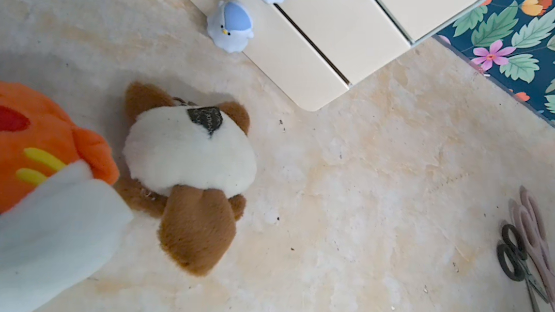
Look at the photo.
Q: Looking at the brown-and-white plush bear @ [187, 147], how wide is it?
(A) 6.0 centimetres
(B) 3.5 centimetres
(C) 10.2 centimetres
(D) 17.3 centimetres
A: A
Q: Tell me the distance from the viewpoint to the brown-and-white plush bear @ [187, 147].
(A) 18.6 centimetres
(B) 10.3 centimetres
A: A
